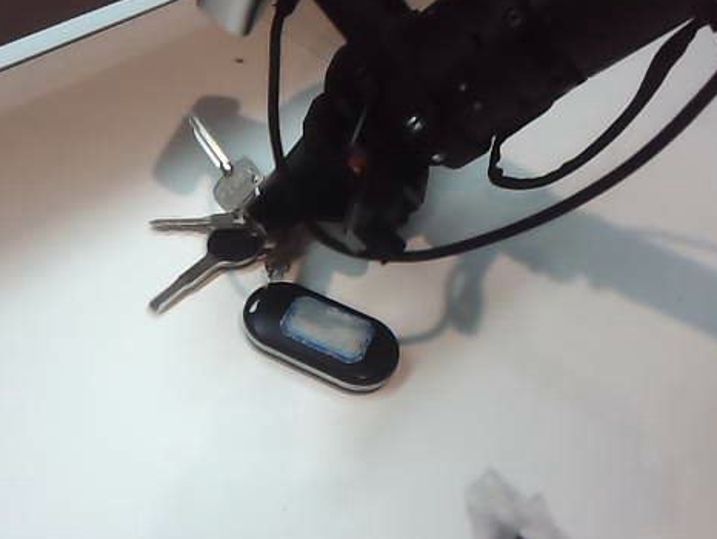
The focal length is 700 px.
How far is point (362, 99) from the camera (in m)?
0.26
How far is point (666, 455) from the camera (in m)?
0.28
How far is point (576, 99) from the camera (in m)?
0.43
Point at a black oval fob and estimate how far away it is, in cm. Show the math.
Position in the image: (306, 330)
Endpoints: (246, 302), (393, 369)
Size in pixels = sqrt((393 - 246)**2 + (369 - 302)**2) = 162 px
Actual size ~ 6.8 cm
Depth = focal length * actual size / size in pixels = 700 * 6.8 / 162 = 29.4 cm
